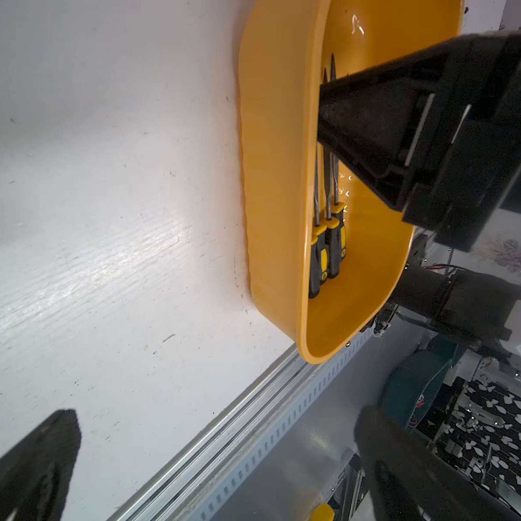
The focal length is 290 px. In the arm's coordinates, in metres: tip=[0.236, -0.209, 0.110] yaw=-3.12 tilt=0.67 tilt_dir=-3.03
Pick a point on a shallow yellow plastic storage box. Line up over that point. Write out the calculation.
Shallow yellow plastic storage box: at (373, 31)
Where the gripper would land: (110, 291)
Gap right in the picture ≈ 0.228 m
Gap up in the picture ≈ 0.146 m
Picture right, in the arm's axes = (cos(yaw), sin(yaw)) = (cos(-3.12), sin(-3.12)) = (-1.000, -0.022)
Picture up, in the arm's axes = (-sin(yaw), cos(yaw)) = (0.022, -1.000)
Move = gap right × picture right + gap up × picture up = 0.228 × (-1.000, -0.022) + 0.146 × (0.022, -1.000) = (-0.225, -0.151) m
Goal = tip + move = (0.236, -0.209) + (-0.225, -0.151) = (0.011, -0.360) m
Distance to move = √((-0.225)² + (-0.151)²) = 0.271 m
Lined up before the move (within 0.02 m)? 0.271 ≥ 0.02, so no
